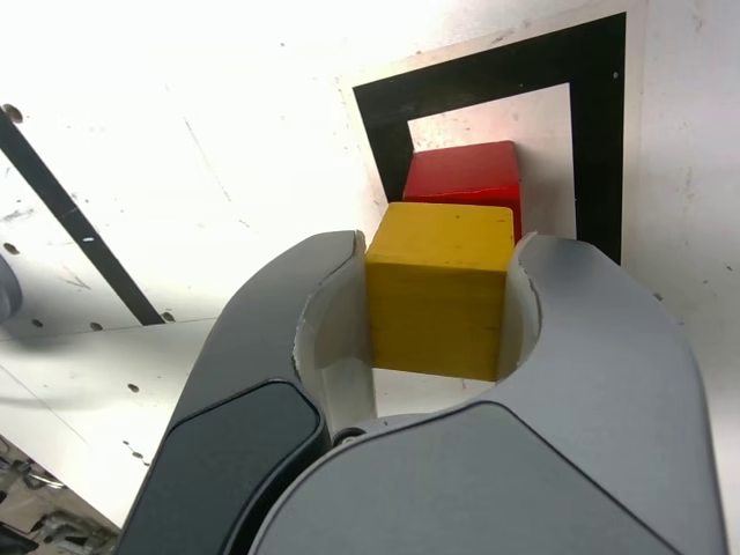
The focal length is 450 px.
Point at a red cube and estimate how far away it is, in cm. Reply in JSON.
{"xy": [463, 183], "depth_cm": 15.8}
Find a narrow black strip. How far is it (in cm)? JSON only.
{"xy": [69, 214], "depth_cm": 25.1}
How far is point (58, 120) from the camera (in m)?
0.214
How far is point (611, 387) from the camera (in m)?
0.063
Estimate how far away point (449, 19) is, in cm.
15.8
